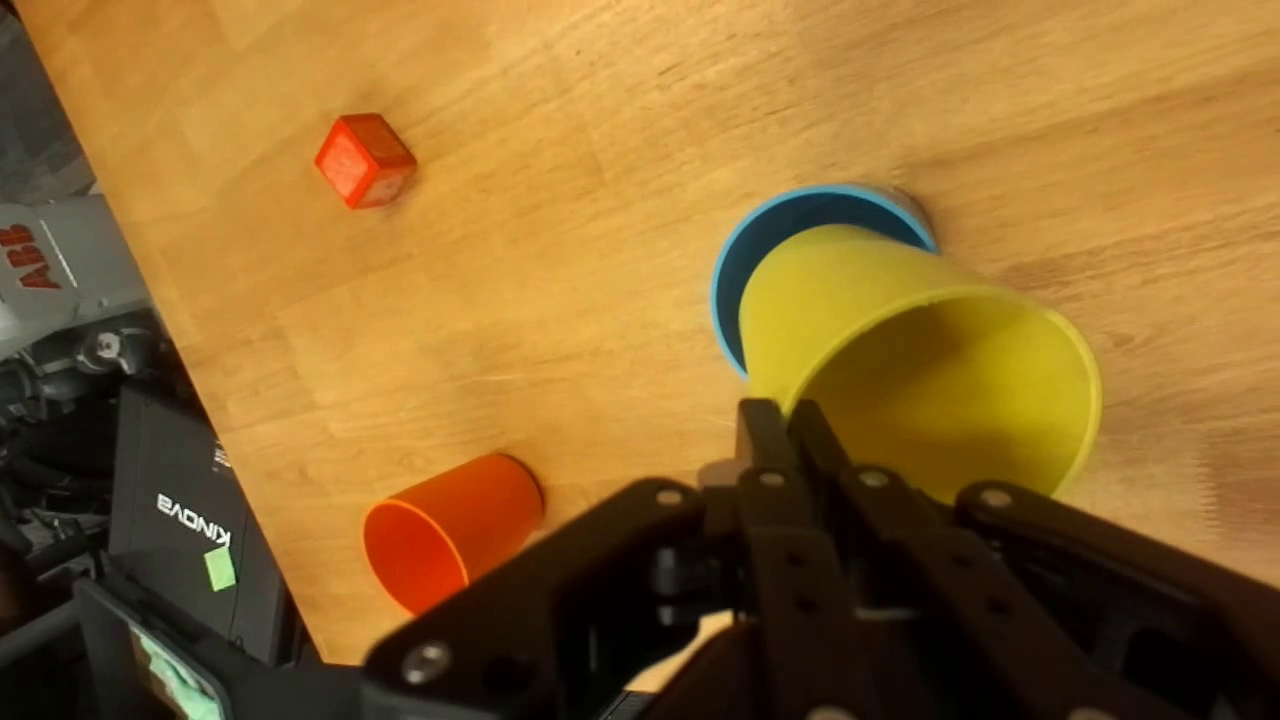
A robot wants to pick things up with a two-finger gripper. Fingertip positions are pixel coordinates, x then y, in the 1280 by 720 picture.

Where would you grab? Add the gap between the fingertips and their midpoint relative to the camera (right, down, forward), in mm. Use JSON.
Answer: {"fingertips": [[338, 104], [418, 212]], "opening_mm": 76, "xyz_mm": [-149, -116, 412]}

